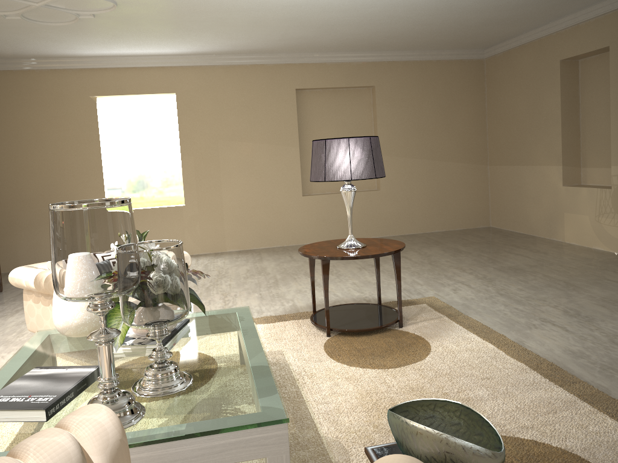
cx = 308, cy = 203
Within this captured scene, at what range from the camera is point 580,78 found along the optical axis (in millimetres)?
5682

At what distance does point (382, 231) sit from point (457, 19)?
2.78m

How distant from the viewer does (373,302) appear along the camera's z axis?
3.92 metres

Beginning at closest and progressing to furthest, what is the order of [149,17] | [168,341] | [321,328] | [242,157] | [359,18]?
[168,341], [321,328], [149,17], [359,18], [242,157]

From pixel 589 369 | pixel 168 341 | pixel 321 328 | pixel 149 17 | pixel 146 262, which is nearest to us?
pixel 146 262

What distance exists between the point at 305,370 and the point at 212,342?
406cm

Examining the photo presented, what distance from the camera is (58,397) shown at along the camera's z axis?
176 cm

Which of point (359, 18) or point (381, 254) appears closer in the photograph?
point (381, 254)

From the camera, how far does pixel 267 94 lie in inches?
257

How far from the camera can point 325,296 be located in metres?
3.15

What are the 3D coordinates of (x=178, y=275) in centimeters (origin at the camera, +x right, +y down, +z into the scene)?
(-44, 25, 182)

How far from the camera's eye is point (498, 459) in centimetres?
137

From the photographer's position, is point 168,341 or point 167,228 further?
point 167,228

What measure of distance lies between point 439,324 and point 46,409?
2.28 meters

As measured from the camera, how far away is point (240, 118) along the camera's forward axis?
6484mm

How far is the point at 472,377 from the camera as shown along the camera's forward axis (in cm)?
250

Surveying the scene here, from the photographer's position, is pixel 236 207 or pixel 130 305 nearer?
pixel 130 305

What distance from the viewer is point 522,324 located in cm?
324

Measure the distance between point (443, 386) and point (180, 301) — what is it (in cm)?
130

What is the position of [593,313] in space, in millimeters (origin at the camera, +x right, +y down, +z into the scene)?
(1781, 695, 3344)

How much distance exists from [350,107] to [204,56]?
6.35 ft

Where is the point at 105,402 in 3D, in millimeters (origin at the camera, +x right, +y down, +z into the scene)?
(-616, 606, 1622)

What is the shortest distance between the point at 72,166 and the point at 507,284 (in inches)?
190
